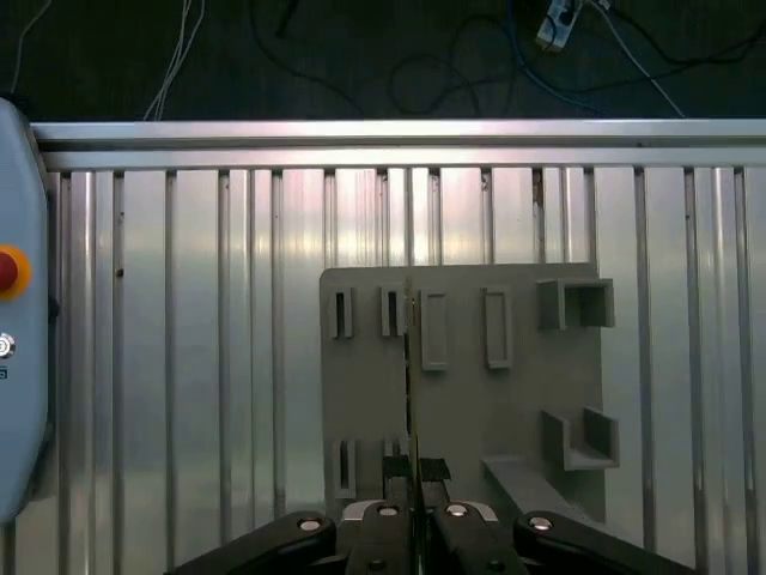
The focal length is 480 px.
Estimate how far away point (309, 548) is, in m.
0.097
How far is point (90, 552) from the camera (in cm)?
34.6
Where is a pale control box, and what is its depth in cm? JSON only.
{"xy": [24, 361], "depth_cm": 31.7}
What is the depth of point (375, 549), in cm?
9.3
